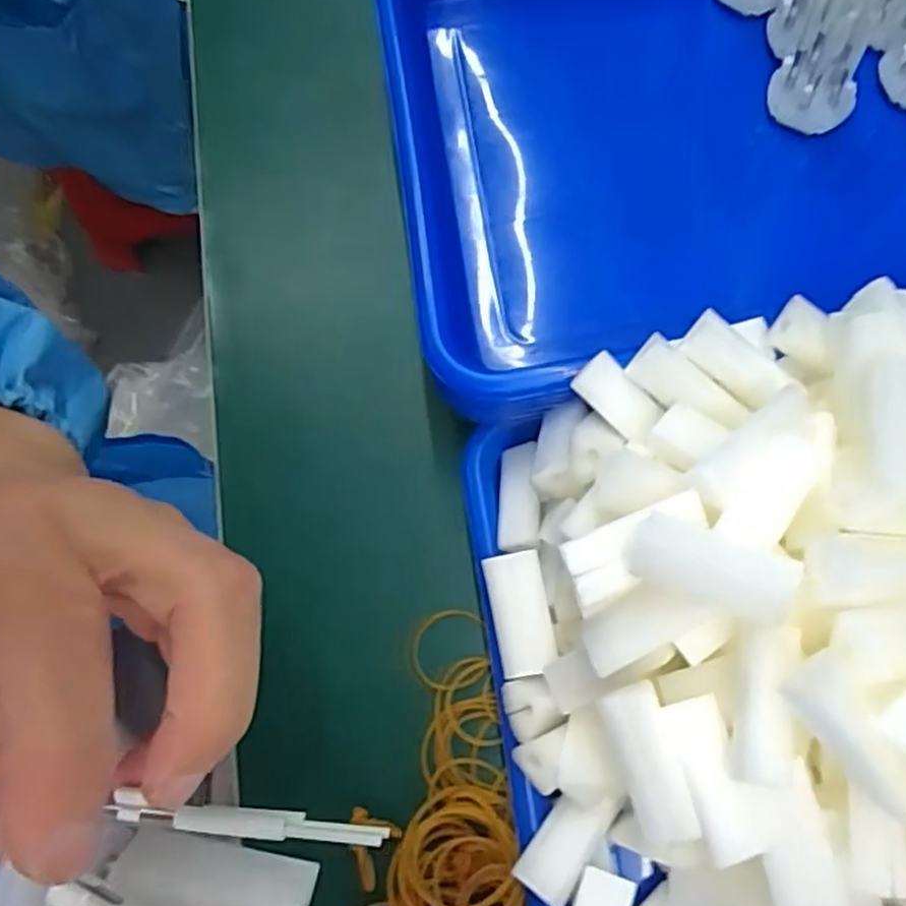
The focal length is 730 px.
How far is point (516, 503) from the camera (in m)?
0.288
